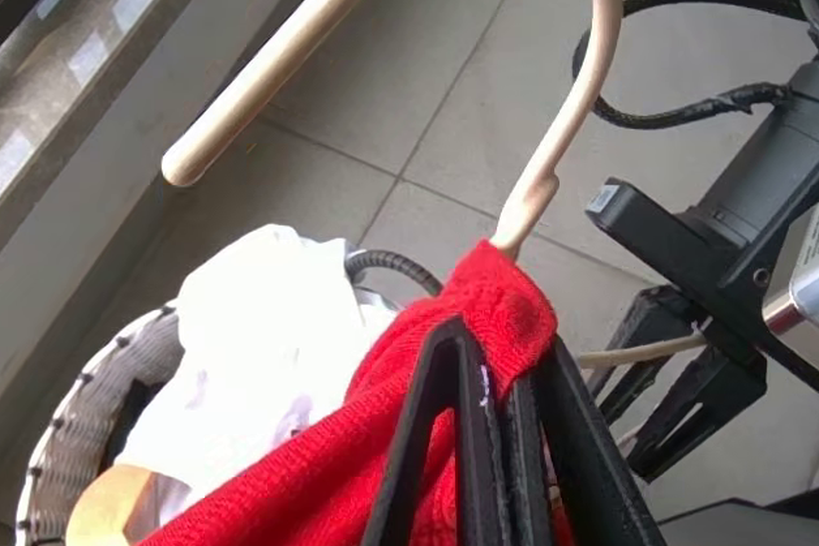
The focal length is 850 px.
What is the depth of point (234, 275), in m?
0.659
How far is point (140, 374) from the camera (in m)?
0.691
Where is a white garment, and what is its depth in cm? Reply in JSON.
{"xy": [277, 325], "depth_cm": 64.4}
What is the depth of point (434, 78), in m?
1.169
